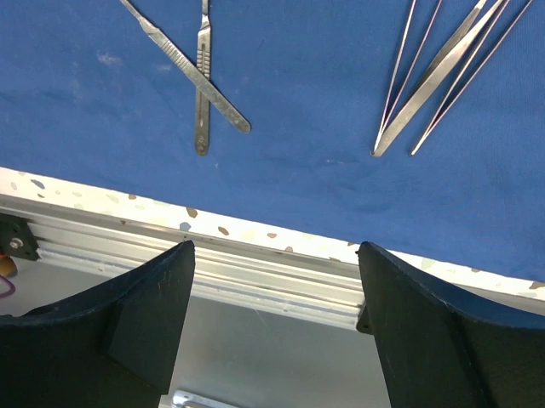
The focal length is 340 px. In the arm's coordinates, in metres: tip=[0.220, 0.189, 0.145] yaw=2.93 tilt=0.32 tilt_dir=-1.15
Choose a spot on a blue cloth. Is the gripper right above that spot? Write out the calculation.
Blue cloth: pixel (306, 93)
Spot straight below the gripper: (310, 135)
Offset right in the image ≈ -0.004 m
Offset up in the image ≈ 0.032 m
Image right, in the arm's axes = (cos(yaw), sin(yaw)) = (cos(2.93), sin(2.93)) = (-0.978, 0.210)
Image up, in the arm's axes = (-sin(yaw), cos(yaw)) = (-0.210, -0.978)
Move = offset right × image right + offset up × image up = -0.004 × (-0.978, 0.210) + 0.032 × (-0.210, -0.978) = (-0.003, -0.032) m
Target = tip + move = (0.220, 0.189) + (-0.003, -0.032) = (0.217, 0.157) m
Distance to move = √((-0.003)² + (-0.032)²) = 0.032 m
Lined up (within 0.02 m)? 0.032 ≥ 0.02, so no
